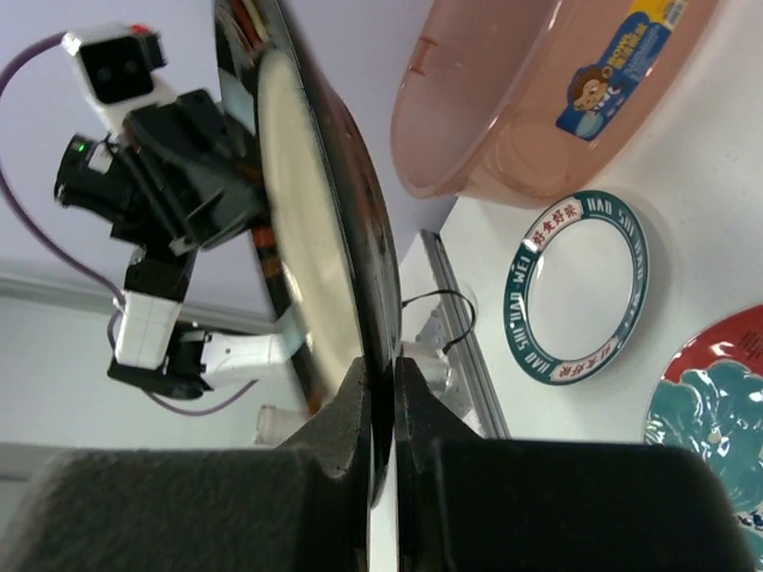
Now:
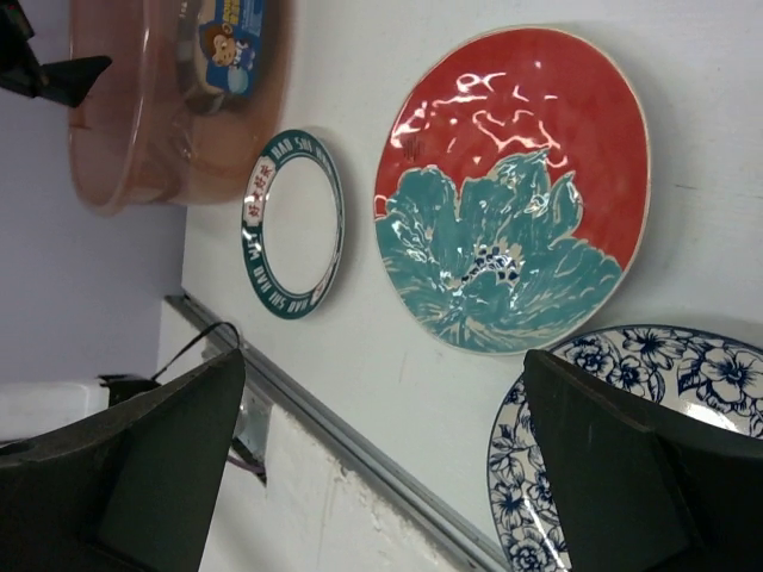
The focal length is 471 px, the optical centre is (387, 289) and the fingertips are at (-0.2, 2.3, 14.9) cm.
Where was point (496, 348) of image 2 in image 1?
out of view
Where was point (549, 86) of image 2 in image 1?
out of view
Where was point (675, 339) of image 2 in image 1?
out of view
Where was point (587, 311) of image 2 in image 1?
out of view
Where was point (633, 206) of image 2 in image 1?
out of view
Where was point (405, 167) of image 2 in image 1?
[732, 356]
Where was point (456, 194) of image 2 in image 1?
out of view
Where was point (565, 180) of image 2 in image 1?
out of view
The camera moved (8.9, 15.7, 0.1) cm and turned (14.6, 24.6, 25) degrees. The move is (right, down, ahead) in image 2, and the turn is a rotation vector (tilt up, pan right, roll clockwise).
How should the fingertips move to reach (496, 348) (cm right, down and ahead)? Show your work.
In image 1: out of view, so can't triangulate
Depth by eye ≈ 31.0 cm
Right of the camera = (x − centre x) × depth / focal length = (496 − 387) × 31.0 / 471 = 7.2 cm
Down from the camera = (y − centre y) × depth / focal length = (348 − 289) × 31.0 / 471 = 3.9 cm
Offset = (right, down, depth) − fingertips = (7.2, 3.9, 31.0) − (-0.2, 2.3, 14.9) = (7.4, 1.6, 16.1) cm
Between the fingers? no
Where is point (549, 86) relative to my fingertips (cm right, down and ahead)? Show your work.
In image 1: out of view, so can't triangulate
Depth by eye ≈ 28.4 cm
Right of the camera ≈ 9.8 cm
Down from the camera ≈ -12.4 cm
Offset = (right, down, depth) − fingertips = (9.8, -12.4, 28.4) − (-0.2, 2.3, 14.9) = (10.0, -14.7, 13.5) cm
Between the fingers? no
